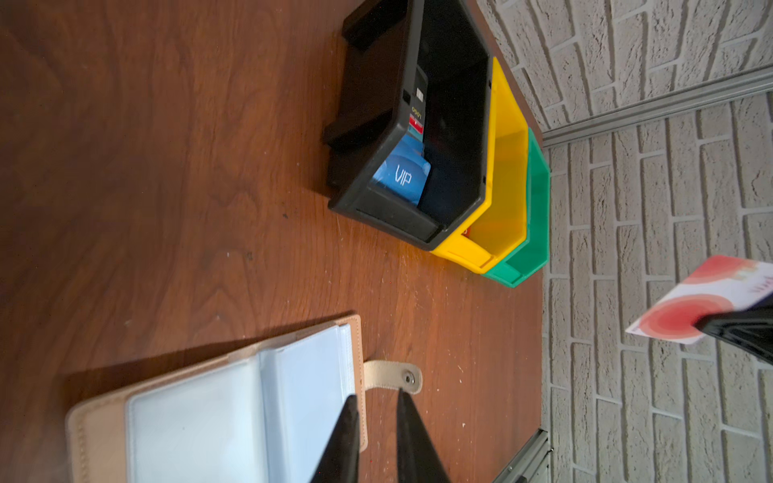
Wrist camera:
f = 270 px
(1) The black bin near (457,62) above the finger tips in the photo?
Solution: yes
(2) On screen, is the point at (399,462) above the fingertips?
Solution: no
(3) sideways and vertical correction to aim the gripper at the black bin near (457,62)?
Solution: 0.080 m to the right, then 0.123 m up
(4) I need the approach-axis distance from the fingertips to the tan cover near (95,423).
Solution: ~0.012 m
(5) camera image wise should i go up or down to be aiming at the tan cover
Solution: down
